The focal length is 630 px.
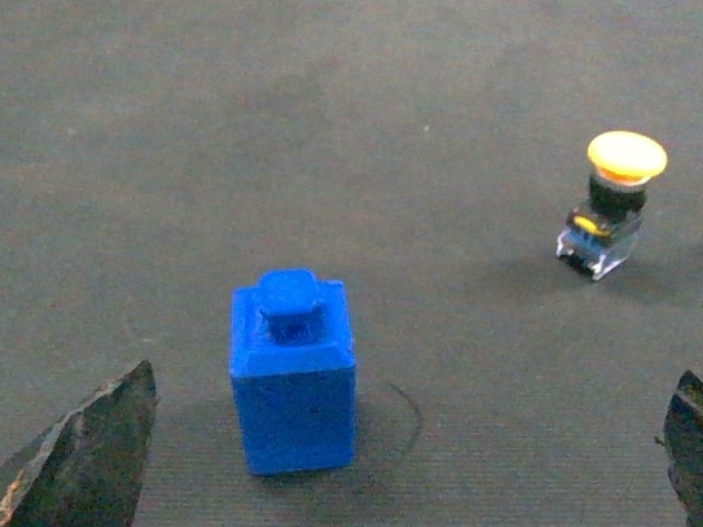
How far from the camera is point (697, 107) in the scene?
0.551 metres

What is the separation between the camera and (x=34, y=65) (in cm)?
59.5

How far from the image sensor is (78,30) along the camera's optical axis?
0.669m

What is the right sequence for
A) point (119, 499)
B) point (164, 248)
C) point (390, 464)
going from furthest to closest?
point (164, 248)
point (390, 464)
point (119, 499)

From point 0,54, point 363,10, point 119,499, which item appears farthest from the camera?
point 363,10

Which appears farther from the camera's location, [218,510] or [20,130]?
[20,130]

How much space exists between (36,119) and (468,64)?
1.301ft

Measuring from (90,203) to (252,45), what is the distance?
0.297m

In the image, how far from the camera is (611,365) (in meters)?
0.318

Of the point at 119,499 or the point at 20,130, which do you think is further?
the point at 20,130

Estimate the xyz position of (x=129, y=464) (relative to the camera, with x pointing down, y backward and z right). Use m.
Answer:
(0.029, -0.091, -0.032)

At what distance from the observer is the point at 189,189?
0.437 meters

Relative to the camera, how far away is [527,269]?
0.372m

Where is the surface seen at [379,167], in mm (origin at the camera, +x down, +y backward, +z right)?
(-71, -463, 20)

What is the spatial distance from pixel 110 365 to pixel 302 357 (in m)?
0.136

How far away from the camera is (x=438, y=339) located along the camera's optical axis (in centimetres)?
32.9

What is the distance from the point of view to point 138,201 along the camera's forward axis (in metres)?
0.426

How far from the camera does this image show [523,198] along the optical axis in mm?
431

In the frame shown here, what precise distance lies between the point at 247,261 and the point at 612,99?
1.245 ft

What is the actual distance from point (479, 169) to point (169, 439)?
295 millimetres

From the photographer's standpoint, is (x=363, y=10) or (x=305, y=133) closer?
(x=305, y=133)

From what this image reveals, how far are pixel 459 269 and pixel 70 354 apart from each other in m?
0.219

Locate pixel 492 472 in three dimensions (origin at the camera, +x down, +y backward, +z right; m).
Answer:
(0.091, -0.271, 0.061)
